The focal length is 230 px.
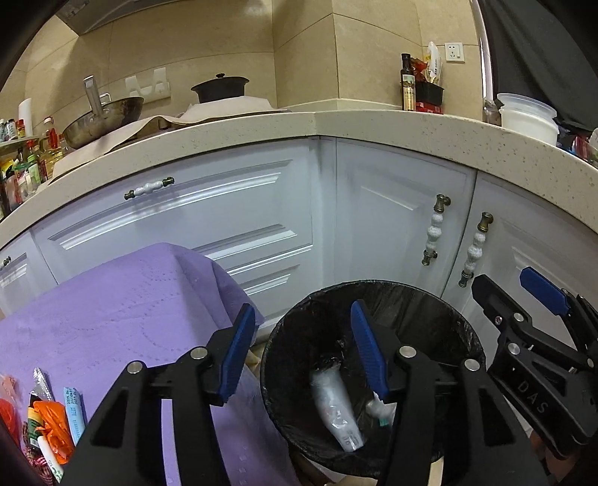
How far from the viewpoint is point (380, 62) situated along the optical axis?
0.54 metres

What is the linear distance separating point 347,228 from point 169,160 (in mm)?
441

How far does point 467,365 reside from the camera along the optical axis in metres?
0.06

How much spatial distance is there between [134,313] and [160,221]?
0.32 m

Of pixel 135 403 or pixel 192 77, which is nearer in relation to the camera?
pixel 135 403

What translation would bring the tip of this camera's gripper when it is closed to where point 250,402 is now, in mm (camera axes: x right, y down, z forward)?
(-47, 102, 40)

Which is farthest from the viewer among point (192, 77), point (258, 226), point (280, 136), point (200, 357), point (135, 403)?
point (192, 77)

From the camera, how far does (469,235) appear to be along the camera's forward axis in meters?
0.27

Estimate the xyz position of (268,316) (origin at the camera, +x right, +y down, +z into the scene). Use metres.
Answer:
(-0.114, 0.217, 0.740)

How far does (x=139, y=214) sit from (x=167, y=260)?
23.0 cm

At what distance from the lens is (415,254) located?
372 mm

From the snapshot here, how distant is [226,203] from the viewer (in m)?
0.50

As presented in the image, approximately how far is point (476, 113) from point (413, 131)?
606mm

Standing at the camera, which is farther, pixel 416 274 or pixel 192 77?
pixel 192 77

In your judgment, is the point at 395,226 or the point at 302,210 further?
the point at 302,210

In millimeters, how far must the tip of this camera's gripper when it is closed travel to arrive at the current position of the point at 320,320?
214

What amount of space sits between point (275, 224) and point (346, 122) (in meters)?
0.31

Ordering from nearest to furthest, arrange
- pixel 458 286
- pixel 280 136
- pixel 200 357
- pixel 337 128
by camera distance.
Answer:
pixel 200 357, pixel 458 286, pixel 337 128, pixel 280 136

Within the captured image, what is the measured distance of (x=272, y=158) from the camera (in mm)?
500

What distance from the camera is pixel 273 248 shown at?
2.061 ft

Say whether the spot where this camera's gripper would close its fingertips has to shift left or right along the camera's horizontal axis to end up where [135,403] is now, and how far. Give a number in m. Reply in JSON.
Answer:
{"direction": "left", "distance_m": 0.052}

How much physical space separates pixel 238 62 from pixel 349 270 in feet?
3.26

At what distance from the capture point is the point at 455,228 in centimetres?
28.5

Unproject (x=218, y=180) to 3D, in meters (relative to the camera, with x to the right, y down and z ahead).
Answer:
(-0.186, -0.157, 0.470)

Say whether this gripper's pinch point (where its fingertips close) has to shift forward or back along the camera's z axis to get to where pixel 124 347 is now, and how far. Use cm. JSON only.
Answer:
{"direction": "forward", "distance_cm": 2.5}

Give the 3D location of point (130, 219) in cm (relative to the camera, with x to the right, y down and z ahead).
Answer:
(-38.5, -7.2, 40.4)

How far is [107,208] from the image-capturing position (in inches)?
14.14
